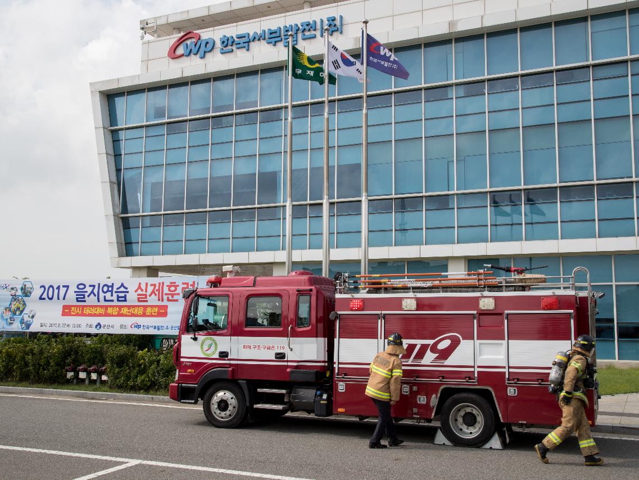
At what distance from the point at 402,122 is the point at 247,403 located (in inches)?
718

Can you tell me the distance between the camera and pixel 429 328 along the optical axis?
9.86m

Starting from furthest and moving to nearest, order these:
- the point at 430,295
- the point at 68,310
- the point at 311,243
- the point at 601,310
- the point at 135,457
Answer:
1. the point at 311,243
2. the point at 601,310
3. the point at 68,310
4. the point at 430,295
5. the point at 135,457

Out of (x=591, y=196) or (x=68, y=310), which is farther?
(x=591, y=196)

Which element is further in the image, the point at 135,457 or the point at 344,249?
the point at 344,249

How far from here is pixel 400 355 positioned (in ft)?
31.6

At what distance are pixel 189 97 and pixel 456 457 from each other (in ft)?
84.4

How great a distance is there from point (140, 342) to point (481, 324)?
1222cm

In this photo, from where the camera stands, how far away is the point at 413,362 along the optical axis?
9.84m

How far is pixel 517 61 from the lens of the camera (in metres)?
25.0

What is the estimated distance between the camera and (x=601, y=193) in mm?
23461

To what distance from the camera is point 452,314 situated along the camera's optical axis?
974 centimetres

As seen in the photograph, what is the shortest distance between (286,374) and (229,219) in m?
19.6

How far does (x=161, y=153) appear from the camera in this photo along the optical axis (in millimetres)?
31280

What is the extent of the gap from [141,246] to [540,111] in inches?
761

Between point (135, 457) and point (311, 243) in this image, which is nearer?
point (135, 457)

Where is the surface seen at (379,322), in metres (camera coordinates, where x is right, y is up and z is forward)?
(0.96, -1.31, 10.20)

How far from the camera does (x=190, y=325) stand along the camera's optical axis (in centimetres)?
1148

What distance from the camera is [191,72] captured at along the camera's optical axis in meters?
30.4

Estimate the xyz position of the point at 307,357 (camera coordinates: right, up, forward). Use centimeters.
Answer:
(-19, -194, 1057)

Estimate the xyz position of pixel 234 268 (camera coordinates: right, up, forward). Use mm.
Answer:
(-1618, -543, 12128)

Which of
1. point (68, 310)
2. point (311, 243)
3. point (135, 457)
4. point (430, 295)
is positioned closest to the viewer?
point (135, 457)

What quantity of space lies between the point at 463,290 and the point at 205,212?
2167cm
